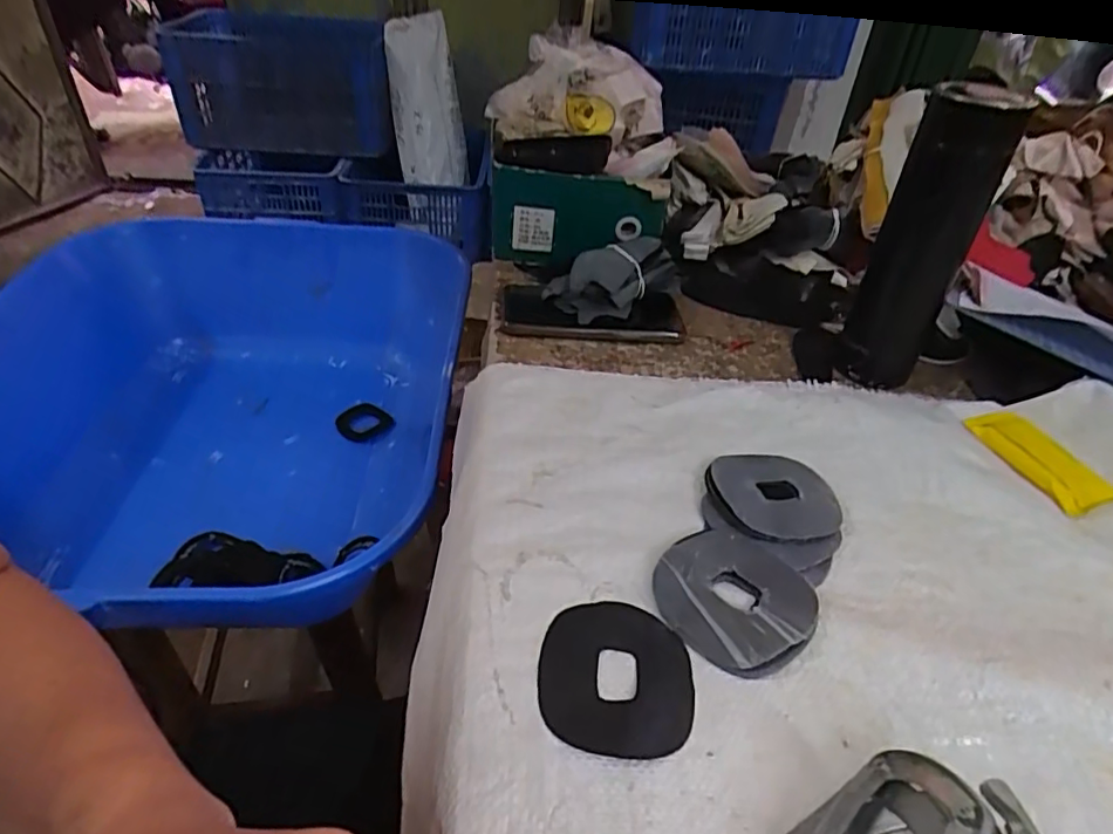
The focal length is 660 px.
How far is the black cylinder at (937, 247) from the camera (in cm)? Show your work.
Opposite edges: (989, 86), (853, 381)
Actual size ≈ 25.4 cm
Apparent size = √((989 - 853)² + (381 - 86)²) = 325 px
Distance = focal length × actual size / apparent size = 660 × 25.4 / 325 = 51.6 cm
